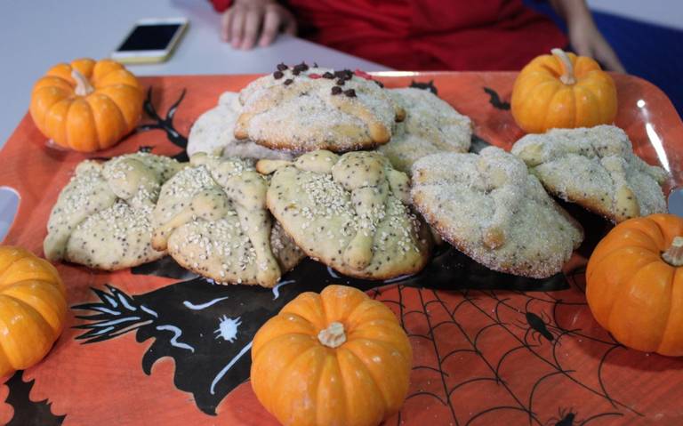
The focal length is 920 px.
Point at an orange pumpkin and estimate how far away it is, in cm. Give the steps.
Position in the image: (86, 104)
Edges: (30, 109), (142, 99)
Apparent span = √((142 − 30)² + (109 − 99)²) = 112 px
Real span ≈ 9.8 cm
Distance from the camera = focal length × real span ÷ apparent span = 920 × 9.8 ÷ 112 = 80.5 cm
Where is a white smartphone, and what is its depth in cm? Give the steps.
Position in the image: (151, 40)
Edges: (114, 59), (188, 21)
Apparent span = √((188 − 114)² + (59 − 21)²) = 83 px
Real span ≈ 8.6 cm
Distance from the camera = focal length × real span ÷ apparent span = 920 × 8.6 ÷ 83 = 95.3 cm
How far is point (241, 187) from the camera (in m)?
0.687
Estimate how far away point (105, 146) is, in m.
0.804
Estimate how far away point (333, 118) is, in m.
0.702
